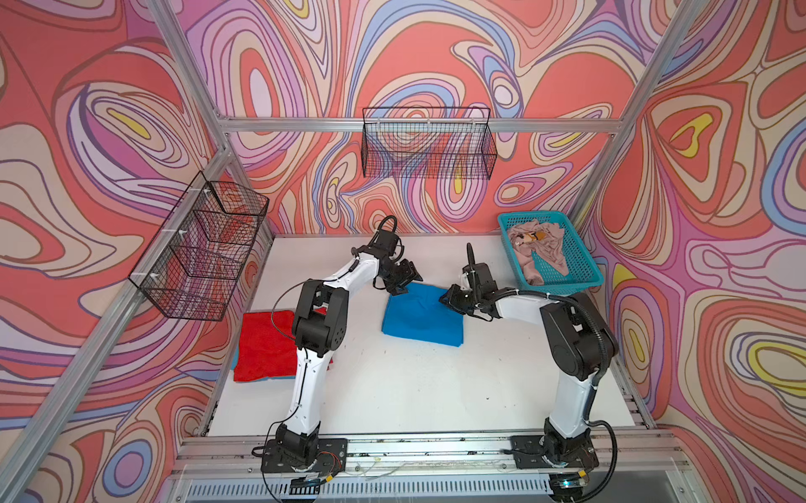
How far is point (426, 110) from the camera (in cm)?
93.0
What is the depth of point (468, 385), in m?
0.86
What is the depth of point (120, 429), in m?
0.60
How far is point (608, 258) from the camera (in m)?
1.02
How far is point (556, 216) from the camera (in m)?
1.19
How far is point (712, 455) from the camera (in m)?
0.67
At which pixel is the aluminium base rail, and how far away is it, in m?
(378, 469), 0.738 m
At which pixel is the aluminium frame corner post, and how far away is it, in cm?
(685, 11), 72.0 cm
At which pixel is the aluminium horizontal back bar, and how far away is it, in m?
(226, 125), 0.907 m
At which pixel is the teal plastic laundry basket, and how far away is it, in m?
(548, 252), 1.175 m
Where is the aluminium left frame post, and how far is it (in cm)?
(124, 307), 58.5 cm
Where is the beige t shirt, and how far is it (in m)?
(546, 239), 1.168 m
